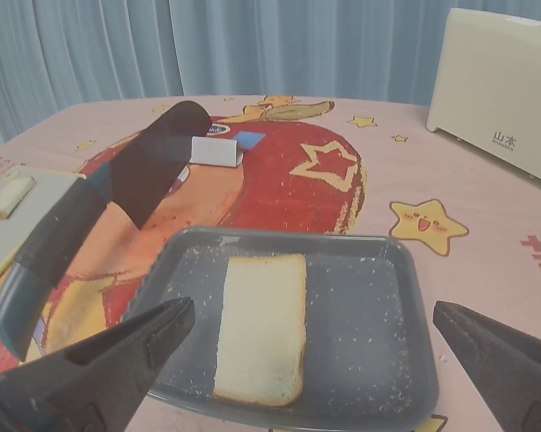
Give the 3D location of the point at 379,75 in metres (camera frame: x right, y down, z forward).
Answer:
(0.353, -0.466, 0.719)

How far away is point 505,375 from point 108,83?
1.643 meters

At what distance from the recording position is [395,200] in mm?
193

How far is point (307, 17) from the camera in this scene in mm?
675

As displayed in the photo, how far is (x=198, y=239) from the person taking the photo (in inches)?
6.92

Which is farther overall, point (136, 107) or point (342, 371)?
point (136, 107)

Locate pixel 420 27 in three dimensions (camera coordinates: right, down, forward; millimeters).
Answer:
(457, -589, 576)

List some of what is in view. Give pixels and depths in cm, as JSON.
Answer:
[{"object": "bread", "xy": [260, 328], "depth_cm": 12.3}, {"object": "tray", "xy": [374, 400], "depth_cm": 9.4}]

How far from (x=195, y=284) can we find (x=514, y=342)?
0.152 m

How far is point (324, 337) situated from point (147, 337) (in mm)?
81

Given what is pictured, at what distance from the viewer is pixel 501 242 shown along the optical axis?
0.461ft

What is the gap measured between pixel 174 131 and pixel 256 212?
112 millimetres

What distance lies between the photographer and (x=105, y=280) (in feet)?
0.551

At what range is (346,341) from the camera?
0.383 ft

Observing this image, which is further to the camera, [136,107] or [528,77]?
[136,107]

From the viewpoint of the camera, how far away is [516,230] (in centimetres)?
14.4

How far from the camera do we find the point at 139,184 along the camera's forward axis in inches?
7.53

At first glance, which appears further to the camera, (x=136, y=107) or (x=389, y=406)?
(x=136, y=107)
